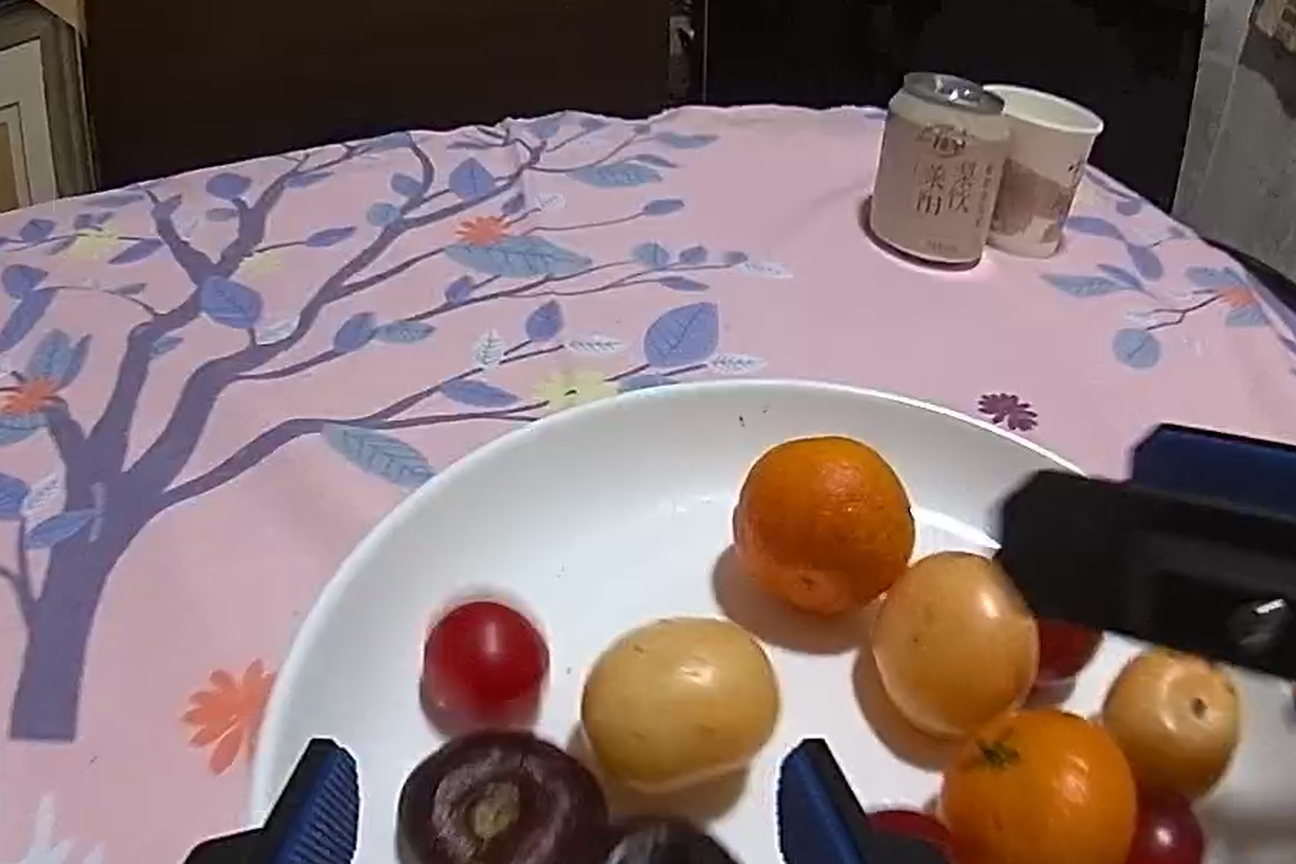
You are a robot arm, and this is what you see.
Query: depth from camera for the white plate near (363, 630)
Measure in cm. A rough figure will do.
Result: roughly 20 centimetres
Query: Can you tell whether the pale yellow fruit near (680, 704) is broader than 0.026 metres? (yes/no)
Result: yes
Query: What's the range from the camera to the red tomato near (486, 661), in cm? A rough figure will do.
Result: roughly 19 centimetres
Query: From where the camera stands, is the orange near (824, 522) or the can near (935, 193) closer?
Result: the orange
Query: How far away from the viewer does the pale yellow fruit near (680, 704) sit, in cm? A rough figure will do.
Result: roughly 18 centimetres
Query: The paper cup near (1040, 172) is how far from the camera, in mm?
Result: roughly 393 millimetres
